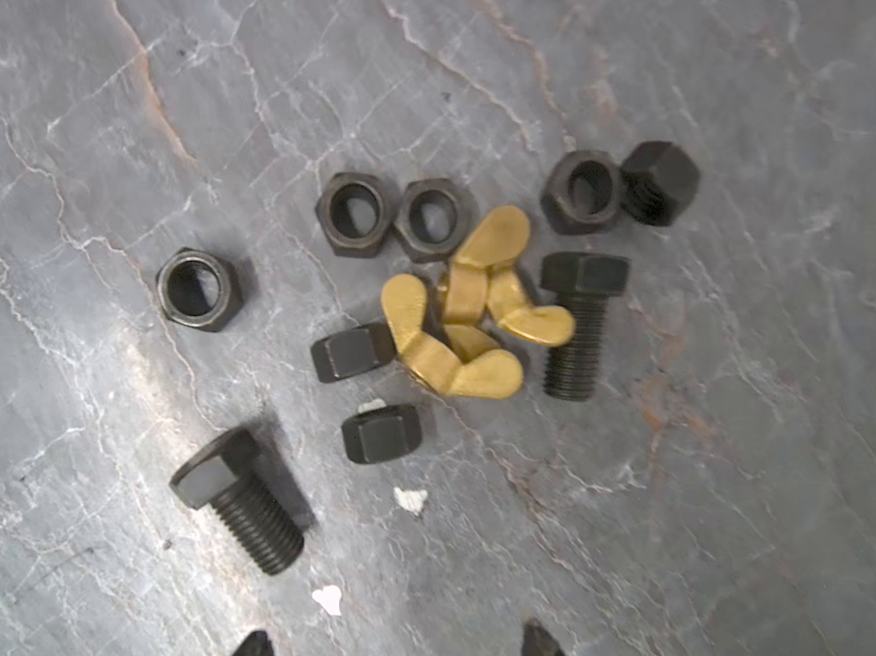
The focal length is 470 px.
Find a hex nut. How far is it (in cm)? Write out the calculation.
Location: (582, 190)
Endpoints: (540, 199), (622, 185)
Size in pixels = √((622 − 540)² + (199 − 185)²) = 83 px
Actual size ≈ 2.4 cm
Depth = focal length × actual size / size in pixels = 470 × 2.4 / 83 = 13.6 cm
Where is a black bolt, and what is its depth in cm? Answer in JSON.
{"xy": [586, 277], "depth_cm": 12.9}
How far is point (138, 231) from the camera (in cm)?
14.4
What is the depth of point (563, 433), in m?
0.157
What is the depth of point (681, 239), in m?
0.155
